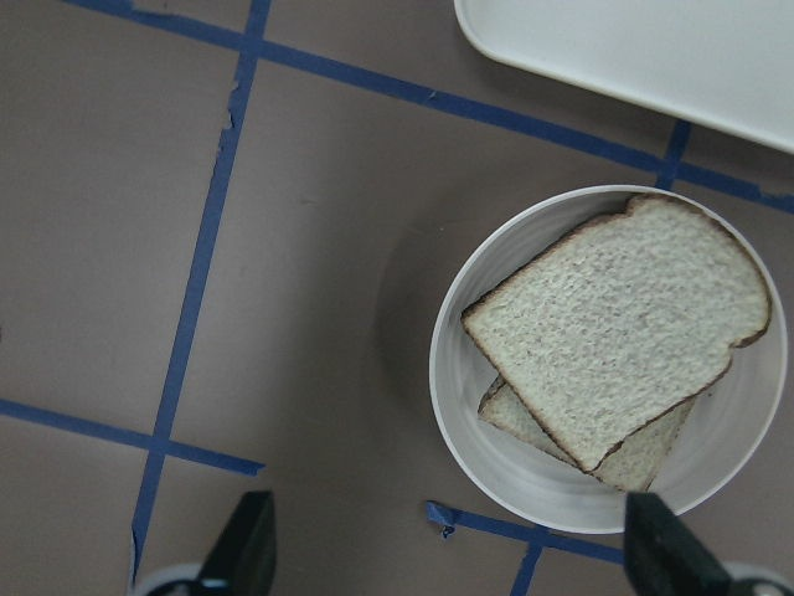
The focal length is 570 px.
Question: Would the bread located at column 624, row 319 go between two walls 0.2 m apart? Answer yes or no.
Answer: yes

